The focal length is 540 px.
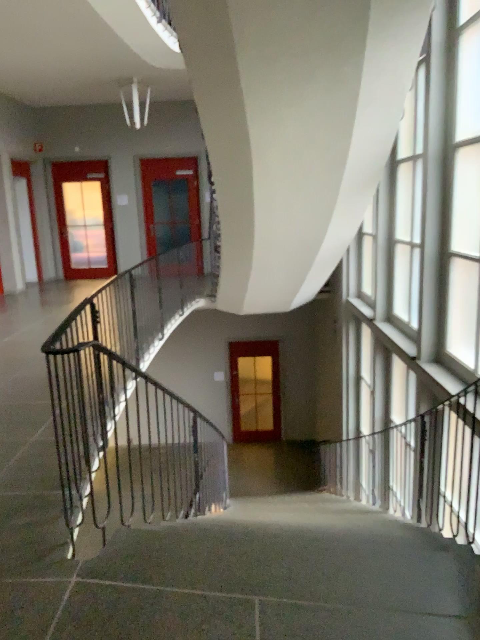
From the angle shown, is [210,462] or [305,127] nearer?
[305,127]

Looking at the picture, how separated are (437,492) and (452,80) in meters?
3.12

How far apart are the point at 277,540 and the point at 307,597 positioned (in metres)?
0.42

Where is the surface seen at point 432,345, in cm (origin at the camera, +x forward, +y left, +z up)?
(468, -169, -28)

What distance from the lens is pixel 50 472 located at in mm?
2980

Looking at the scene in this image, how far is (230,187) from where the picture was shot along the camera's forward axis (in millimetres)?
4688

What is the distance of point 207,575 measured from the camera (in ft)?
6.86

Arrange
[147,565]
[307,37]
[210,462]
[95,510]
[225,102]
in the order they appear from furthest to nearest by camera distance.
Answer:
[210,462], [225,102], [307,37], [95,510], [147,565]

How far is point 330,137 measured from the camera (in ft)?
13.3

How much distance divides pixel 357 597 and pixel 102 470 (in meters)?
1.34

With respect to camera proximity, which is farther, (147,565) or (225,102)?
(225,102)

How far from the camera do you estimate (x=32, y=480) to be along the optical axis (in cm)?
289

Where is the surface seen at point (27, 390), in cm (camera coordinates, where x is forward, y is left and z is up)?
(442, 174, -64)

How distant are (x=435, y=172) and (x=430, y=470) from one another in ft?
8.02

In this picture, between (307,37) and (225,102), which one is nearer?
(307,37)

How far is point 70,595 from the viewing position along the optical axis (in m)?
2.03

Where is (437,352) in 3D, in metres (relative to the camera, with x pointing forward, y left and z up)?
(4.64, -1.72, -0.34)

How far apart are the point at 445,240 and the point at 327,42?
2011mm

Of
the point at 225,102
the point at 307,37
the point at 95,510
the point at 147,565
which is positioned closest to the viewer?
the point at 147,565

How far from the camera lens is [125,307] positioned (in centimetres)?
464

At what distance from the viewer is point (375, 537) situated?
2.47 m

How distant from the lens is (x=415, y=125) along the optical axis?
456cm

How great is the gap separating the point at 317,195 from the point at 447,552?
11.0ft
